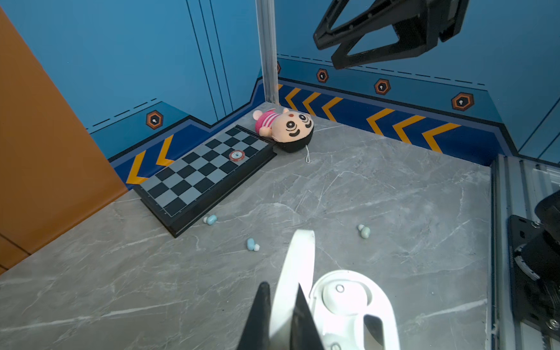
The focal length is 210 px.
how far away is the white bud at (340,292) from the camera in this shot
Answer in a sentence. The camera sees the white bud at (340,292) at a depth of 10.6 cm.
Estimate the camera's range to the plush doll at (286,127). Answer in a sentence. The distance between the camera and the plush doll at (286,127) comes out to 54.9 cm.
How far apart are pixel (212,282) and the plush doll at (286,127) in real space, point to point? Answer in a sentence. The 3D distance between pixel (212,282) and the plush doll at (286,127) comes to 36.1 cm.
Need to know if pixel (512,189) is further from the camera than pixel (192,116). No
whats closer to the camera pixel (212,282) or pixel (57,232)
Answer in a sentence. Comparing how far pixel (212,282) and pixel (57,232) are from the camera, the nearer is pixel (212,282).
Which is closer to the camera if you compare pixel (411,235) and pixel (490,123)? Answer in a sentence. Between pixel (411,235) and pixel (490,123), the lens is nearest to pixel (411,235).
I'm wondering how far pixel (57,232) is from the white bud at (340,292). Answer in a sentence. The straight-line distance between the white bud at (340,292) and pixel (57,232) is 62.9 cm.
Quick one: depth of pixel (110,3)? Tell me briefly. The distance between the lens and pixel (110,3) is 41.2 cm.
